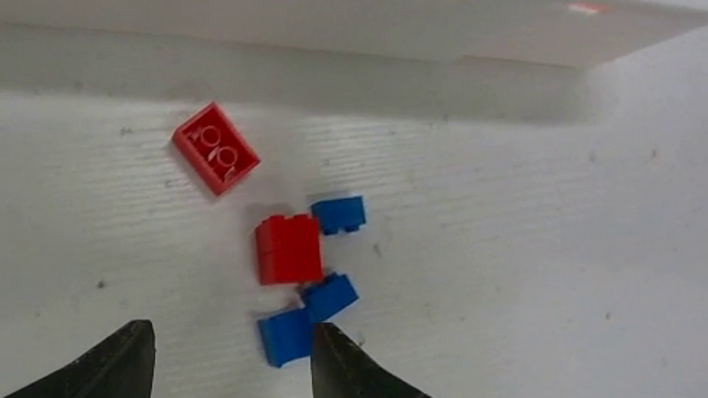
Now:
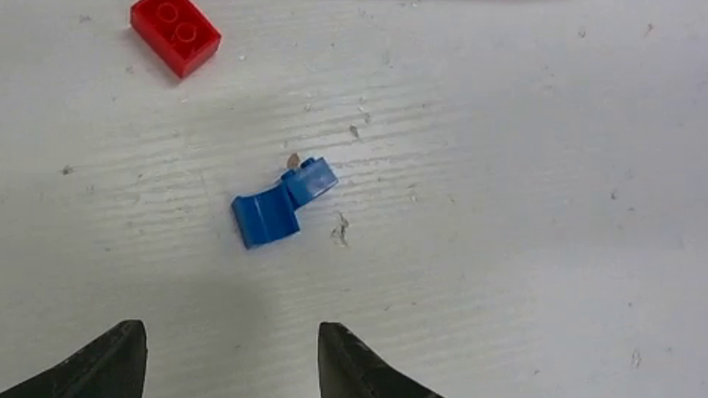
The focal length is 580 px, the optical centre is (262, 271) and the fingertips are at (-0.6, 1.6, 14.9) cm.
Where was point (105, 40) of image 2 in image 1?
[146, 154]
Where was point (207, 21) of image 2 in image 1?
[248, 146]
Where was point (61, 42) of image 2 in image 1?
[102, 154]
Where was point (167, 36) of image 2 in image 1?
[208, 158]
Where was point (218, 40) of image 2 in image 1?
[256, 164]
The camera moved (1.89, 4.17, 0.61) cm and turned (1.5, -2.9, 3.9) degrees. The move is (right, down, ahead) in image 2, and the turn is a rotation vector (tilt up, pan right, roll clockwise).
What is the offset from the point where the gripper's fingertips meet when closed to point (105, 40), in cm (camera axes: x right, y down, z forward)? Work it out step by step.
Match in image 1: (146, 154)
Lens distortion: small
With the camera's turn undone = (146, 154) rotated by (-1.5, 2.9, -3.9) degrees = (170, 178)
Disparity in y = 178 - 40 = 138 px
Pixels from centre = 178 - 271 = -93 px
Depth = (focal length * move down - pixels from centre * move ahead) / disparity = (580 * 4.17 - (-93) * 0.61) / 138 = (2418.6 - (-56.73)) / 138 = 2475.33 / 138 = 17.9 cm
Right of the camera = (x - centre x) * depth / focal length = (105 - 262) * 17.9 / 580 = -4.8 cm
Down from the camera = (y - centre y) * depth / focal length = (40 - 271) * 17.9 / 580 = -7.1 cm
From the fingertips = (right, down, depth) - fingertips = (-4.8, -7.1, 17.9) - (-0.6, 1.6, 14.9) = (-4.2, -8.7, 3.0) cm
Would the fingertips close on that exact spot? no
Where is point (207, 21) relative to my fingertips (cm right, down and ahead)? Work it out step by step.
Match in image 1: (248, 146)
Lens distortion: small
With the camera's turn undone = (248, 146) rotated by (-1.5, 2.9, -3.9) degrees = (269, 162)
Disparity in y = 162 - 21 = 141 px
Pixels from centre = 162 - 271 = -109 px
Depth = (focal length * move down - pixels from centre * move ahead) / disparity = (580 * 4.17 - (-109) * 0.61) / 141 = (2418.6 - (-66.49)) / 141 = 2485.09 / 141 = 17.6 cm
Right of the camera = (x - centre x) * depth / focal length = (207 - 262) * 17.6 / 580 = -1.7 cm
Down from the camera = (y - centre y) * depth / focal length = (21 - 271) * 17.6 / 580 = -7.6 cm
From the fingertips = (right, down, depth) - fingertips = (-1.7, -7.6, 17.6) - (-0.6, 1.6, 14.9) = (-1.1, -9.2, 2.7) cm
Would the fingertips close on that exact spot? no
